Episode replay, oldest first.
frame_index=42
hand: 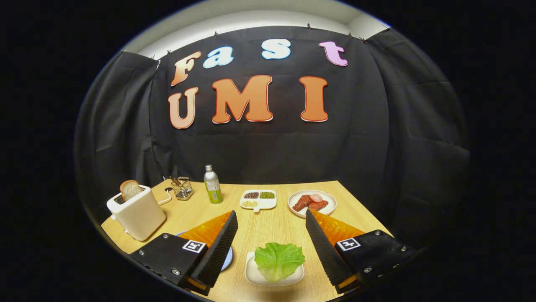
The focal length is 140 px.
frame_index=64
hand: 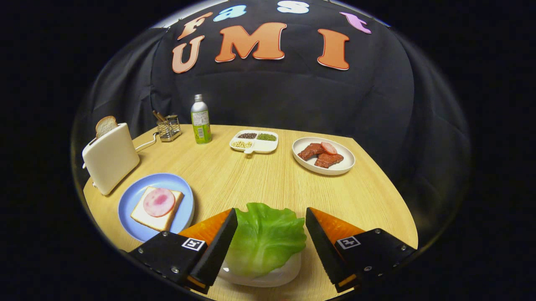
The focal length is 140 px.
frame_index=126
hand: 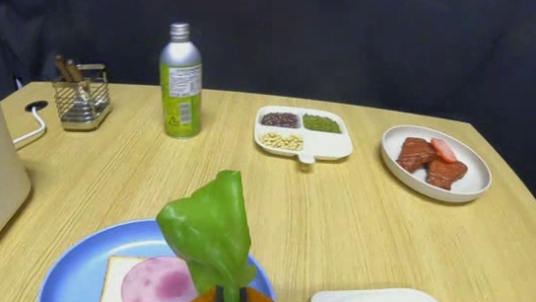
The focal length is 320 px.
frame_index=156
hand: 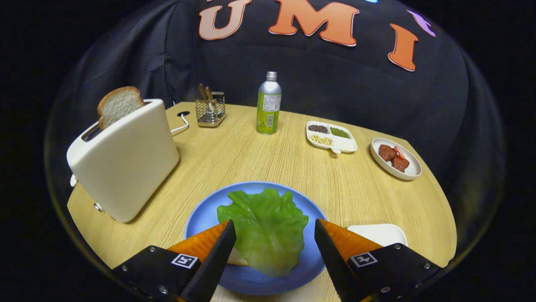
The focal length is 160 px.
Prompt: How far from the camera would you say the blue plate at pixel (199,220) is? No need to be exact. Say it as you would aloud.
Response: nineteen centimetres

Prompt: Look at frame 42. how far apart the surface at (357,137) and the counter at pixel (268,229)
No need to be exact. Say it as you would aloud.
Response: seventy-four centimetres

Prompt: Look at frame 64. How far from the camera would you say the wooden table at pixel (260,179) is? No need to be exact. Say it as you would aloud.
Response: thirty-two centimetres

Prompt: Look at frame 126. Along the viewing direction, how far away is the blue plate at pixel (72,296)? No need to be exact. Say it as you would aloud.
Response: twenty-two centimetres

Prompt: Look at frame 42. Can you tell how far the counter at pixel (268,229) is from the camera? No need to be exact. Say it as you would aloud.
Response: forty centimetres

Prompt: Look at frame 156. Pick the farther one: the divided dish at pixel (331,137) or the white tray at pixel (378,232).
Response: the divided dish

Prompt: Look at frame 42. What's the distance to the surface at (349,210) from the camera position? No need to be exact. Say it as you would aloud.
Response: forty-six centimetres

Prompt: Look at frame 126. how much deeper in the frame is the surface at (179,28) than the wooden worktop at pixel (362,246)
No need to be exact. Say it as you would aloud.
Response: eight centimetres

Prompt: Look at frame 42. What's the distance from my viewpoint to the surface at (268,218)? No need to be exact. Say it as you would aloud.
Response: forty-seven centimetres

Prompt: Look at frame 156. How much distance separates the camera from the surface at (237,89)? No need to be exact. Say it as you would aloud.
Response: seventy-five centimetres

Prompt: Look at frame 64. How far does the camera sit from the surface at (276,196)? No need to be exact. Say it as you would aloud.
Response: twenty-seven centimetres

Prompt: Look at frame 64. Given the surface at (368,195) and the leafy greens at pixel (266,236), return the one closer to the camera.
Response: the leafy greens at pixel (266,236)

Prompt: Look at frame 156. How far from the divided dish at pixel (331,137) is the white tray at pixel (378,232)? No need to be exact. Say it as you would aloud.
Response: thirty-four centimetres

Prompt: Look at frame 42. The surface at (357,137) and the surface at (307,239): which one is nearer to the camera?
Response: the surface at (307,239)

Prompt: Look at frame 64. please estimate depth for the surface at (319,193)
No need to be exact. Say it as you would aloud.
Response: twenty-eight centimetres

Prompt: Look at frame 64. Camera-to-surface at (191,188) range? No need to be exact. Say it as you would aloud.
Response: twenty-seven centimetres

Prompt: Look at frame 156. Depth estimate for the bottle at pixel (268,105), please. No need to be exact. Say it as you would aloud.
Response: forty centimetres

